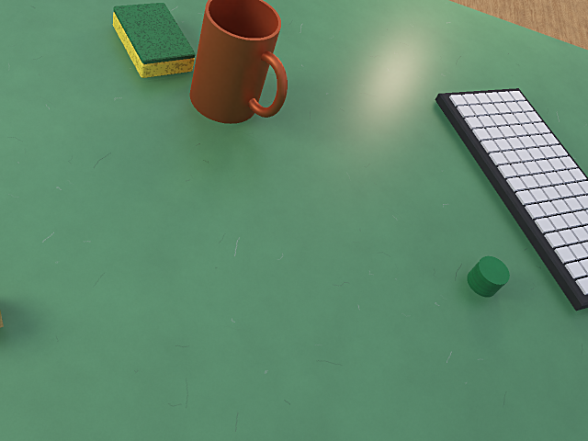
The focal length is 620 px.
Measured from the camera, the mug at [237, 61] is 584 mm away.
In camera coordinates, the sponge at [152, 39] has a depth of 657 mm.
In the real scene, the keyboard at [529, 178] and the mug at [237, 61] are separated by 353 mm, point to point.
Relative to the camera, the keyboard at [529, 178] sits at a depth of 699 mm.
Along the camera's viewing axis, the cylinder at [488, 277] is 584 mm out.
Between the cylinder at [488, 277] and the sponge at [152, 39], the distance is 417 mm.
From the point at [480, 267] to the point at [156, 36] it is 409 mm.
